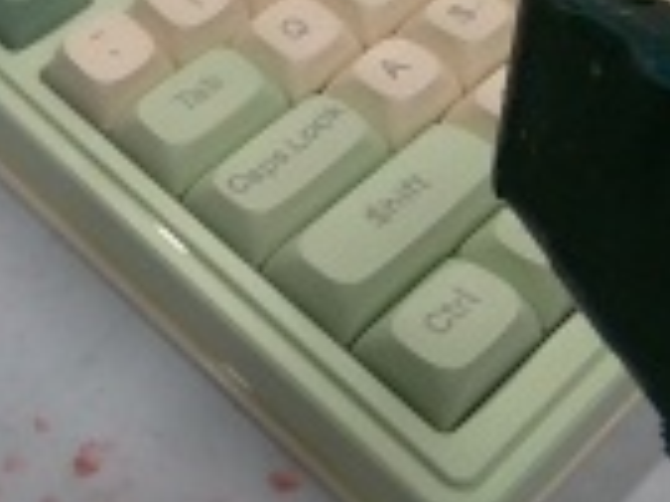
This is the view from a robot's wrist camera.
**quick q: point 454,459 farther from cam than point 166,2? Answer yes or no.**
no

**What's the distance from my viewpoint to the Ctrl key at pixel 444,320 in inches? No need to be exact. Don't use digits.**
six inches

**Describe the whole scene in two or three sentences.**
A pale green keyboard sits at an angle on a light grey surface with some reddish spots on it. Its green keys include Tab, Caps Lock, Shift and Ctrl, with cream keys such as Q and A beside them. A dark, blurry object covers the right side of the view.

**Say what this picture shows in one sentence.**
A close-up of the corner of a light green keyboard with green and cream keycaps, partly hidden by a dark object on the right.

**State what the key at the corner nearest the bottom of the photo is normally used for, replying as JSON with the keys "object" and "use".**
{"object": "Ctrl key", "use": "held down together with other keys to trigger keyboard shortcuts"}

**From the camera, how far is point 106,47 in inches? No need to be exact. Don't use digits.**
seven inches

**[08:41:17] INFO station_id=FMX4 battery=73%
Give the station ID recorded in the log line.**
The station ID is FMX4.

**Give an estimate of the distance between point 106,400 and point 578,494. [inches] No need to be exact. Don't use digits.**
three inches

